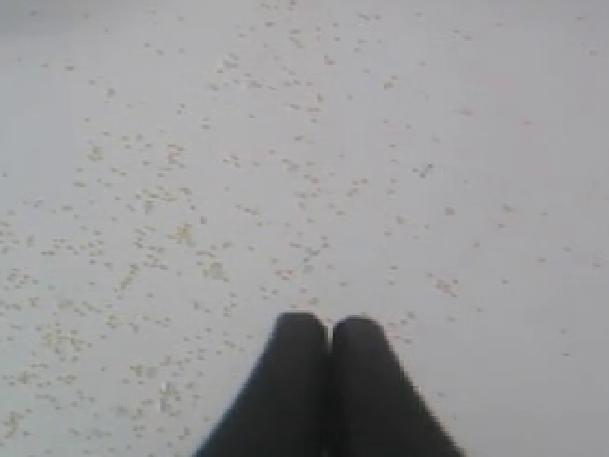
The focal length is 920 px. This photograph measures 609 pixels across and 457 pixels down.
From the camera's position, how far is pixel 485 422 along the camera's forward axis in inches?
15.02

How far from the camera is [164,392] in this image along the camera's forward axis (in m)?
0.393

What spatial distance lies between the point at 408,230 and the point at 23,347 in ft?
0.569

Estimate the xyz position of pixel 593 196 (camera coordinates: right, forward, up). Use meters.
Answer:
(0.129, 0.406, 0.014)

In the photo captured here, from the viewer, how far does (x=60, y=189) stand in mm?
422

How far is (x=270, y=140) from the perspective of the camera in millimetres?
423

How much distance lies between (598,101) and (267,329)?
0.605ft

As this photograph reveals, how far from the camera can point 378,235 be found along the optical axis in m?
0.407

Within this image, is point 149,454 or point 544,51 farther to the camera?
point 544,51

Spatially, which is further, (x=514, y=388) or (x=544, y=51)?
(x=544, y=51)

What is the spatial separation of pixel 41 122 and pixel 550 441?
0.874ft

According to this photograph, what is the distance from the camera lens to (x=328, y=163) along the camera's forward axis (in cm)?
41.8

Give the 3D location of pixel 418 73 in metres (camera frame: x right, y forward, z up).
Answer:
(0.054, 0.429, 0.073)

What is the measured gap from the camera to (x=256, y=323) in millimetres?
399

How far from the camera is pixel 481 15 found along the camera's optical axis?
436mm

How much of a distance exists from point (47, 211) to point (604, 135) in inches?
10.05

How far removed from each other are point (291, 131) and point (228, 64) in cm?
4.7

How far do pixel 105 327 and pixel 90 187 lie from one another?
0.065 m

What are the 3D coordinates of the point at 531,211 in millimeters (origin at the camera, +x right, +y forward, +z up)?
(101, 406, 7)

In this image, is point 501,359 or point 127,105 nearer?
point 501,359

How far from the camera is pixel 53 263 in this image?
0.412 meters
